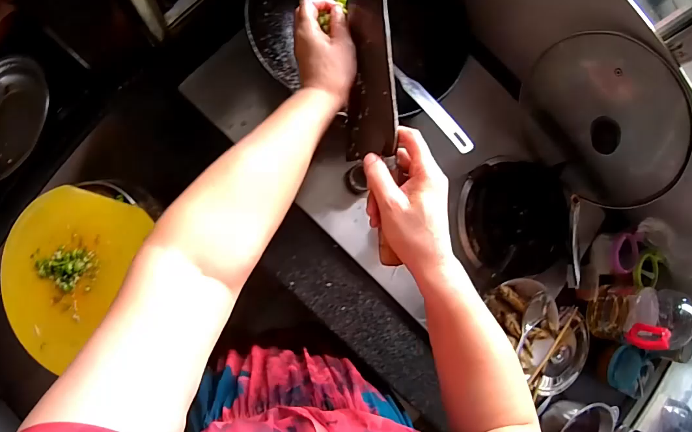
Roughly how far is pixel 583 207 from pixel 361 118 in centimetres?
65.1

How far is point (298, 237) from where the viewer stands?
621 mm

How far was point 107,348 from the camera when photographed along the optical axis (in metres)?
0.206

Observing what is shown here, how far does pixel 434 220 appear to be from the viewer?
1.109 ft

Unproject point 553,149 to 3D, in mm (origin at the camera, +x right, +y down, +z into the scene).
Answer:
(384, -119, 660)

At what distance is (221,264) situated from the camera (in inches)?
11.70

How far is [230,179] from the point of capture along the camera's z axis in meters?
0.309

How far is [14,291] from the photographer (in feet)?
1.740

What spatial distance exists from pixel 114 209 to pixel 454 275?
549 millimetres

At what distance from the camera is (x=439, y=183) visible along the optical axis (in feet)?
1.155

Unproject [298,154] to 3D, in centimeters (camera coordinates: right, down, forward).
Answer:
(-4.2, -5.5, 35.3)

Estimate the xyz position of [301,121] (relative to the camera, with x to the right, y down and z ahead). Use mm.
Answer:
(-38, -83, 348)

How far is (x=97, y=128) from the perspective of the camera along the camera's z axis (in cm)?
60.5

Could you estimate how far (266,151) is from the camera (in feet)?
1.068
